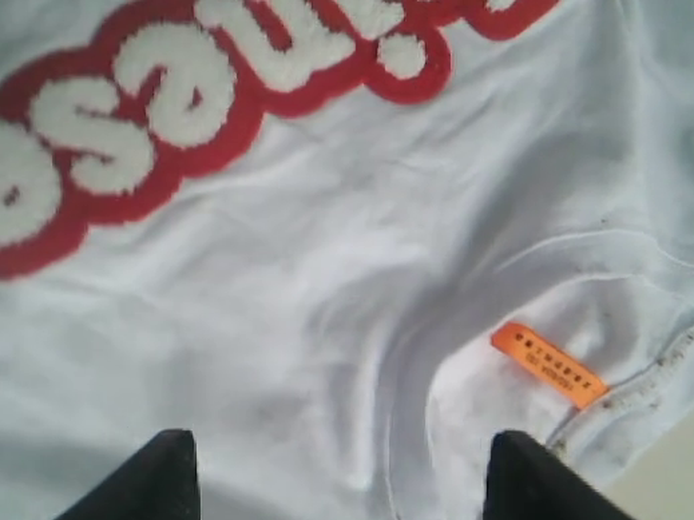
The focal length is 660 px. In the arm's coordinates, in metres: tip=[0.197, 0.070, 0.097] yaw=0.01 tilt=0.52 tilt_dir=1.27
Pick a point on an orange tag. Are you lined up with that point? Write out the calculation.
Orange tag: pixel (543, 360)
Spot straight below the gripper: (281, 431)
Gap right in the picture ≈ 0.096 m
Gap up in the picture ≈ 0.027 m
Picture right, in the arm's axes = (cos(yaw), sin(yaw)) = (cos(0.01), sin(0.01)) = (1.000, 0.010)
Picture up, in the arm's axes = (-sin(yaw), cos(yaw)) = (-0.010, 1.000)
Move = gap right × picture right + gap up × picture up = 0.096 × (1.000, 0.010) + 0.027 × (-0.010, 1.000) = (0.096, 0.028) m
Goal = tip + move = (0.197, 0.070) + (0.096, 0.028) = (0.293, 0.098) m
Length of the move = √(0.096² + 0.028²) = 0.100 m
Lined up (within 0.02 m)? 0.100 ≥ 0.02, so no
